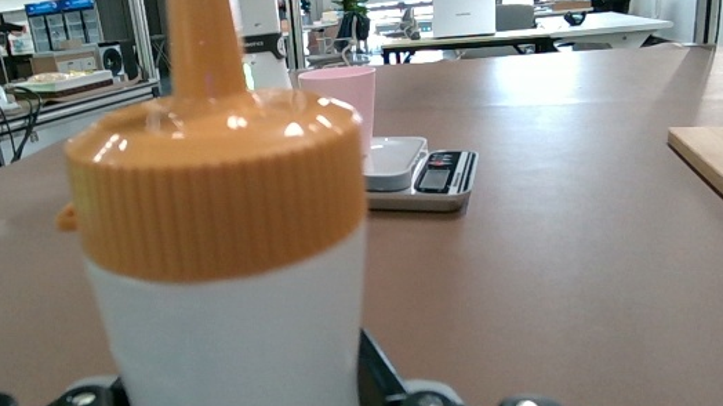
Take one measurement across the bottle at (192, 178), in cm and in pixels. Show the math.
Real span ~ 5.4 cm
Edge pixels: (71, 178), (362, 178)
Span in pixels = 362 - 71 = 291 px
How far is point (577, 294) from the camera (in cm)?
32.2
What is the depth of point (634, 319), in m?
0.292
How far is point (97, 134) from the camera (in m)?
0.099
